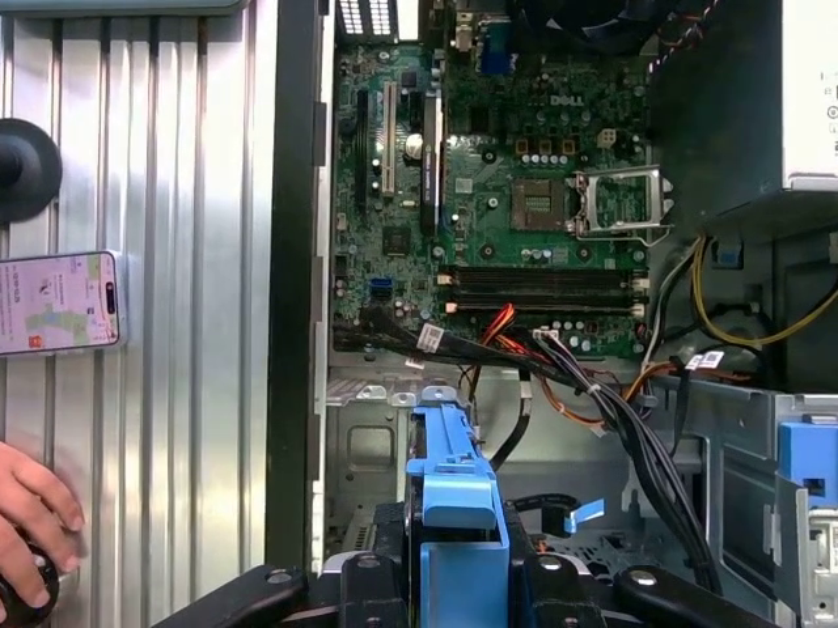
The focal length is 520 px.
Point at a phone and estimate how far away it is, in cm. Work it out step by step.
Location: (62, 301)
Edge pixels: (58, 255), (64, 350)
Apparent size = √((64 − 58)² + (350 − 255)²) = 95 px
True size ≈ 7.6 cm
Distance = focal length × true size / apparent size = 520 × 7.6 / 95 = 41.6 cm
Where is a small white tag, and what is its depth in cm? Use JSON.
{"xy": [428, 340], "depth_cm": 33.1}
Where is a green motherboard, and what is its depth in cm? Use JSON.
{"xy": [533, 124], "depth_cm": 40.8}
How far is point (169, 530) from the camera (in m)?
0.415
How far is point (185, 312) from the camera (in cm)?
41.9
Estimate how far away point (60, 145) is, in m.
0.421
